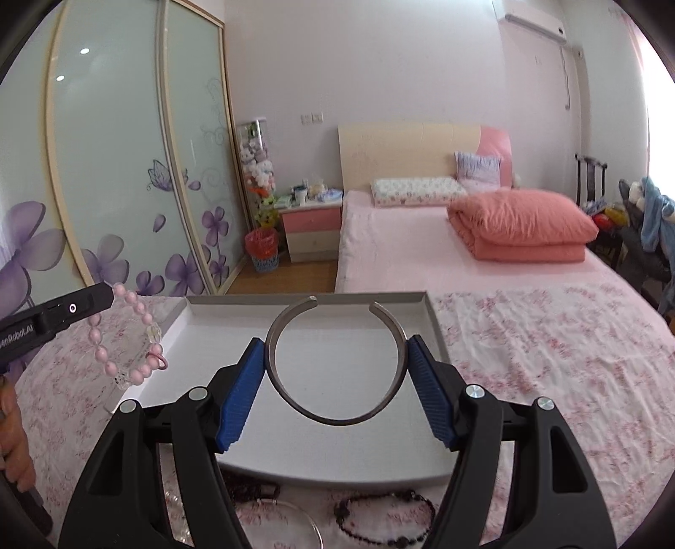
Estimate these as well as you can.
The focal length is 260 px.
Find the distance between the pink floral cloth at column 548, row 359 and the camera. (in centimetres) 20.4
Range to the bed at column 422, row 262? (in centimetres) 102.6
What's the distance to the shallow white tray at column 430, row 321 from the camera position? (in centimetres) 26.4
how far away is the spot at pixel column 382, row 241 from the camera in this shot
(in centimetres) 122.4
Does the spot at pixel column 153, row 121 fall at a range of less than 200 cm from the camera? Yes
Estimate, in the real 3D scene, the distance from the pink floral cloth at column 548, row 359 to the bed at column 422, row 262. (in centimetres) 84.2
